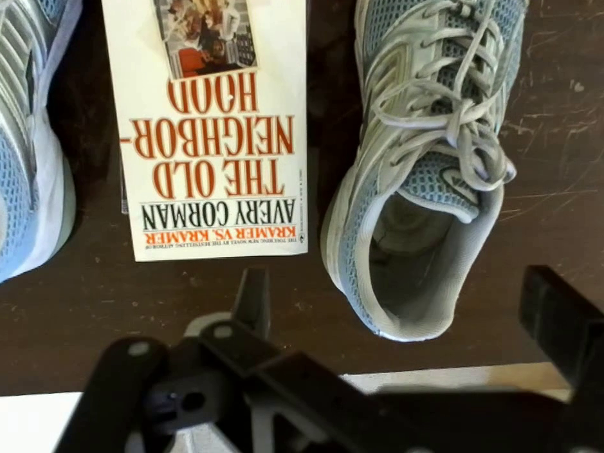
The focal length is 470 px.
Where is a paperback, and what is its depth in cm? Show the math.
Pixel: (210, 150)
Endpoints: (118, 125), (305, 124)
Span in the image = √((305 - 118)² + (125 - 124)²) = 187 px
Actual span ≈ 10.4 cm
Distance = focal length × actual span / span in the image = 470 × 10.4 / 187 = 26.1 cm
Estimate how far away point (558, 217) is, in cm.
35.4
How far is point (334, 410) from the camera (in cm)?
8.2
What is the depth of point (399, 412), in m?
0.084
